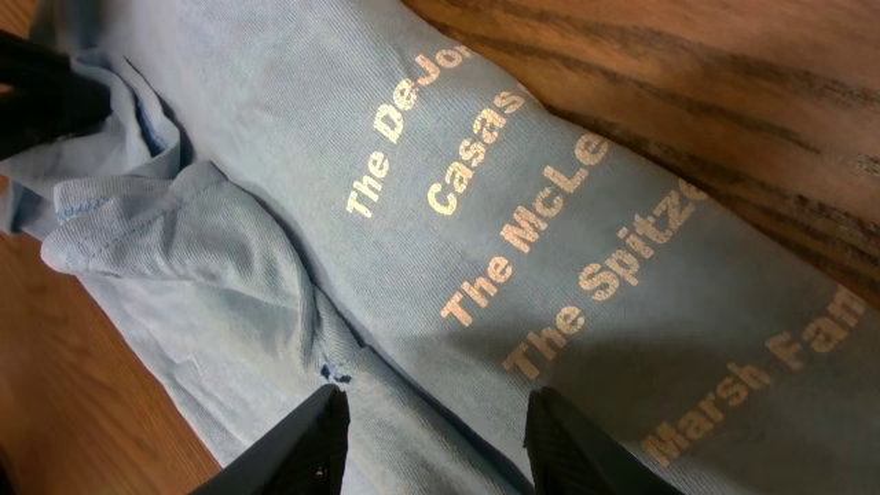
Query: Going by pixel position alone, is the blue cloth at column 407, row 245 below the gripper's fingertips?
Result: No.
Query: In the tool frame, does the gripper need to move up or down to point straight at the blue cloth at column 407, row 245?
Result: Up.
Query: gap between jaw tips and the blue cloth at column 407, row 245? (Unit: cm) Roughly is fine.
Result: ~4 centimeters.
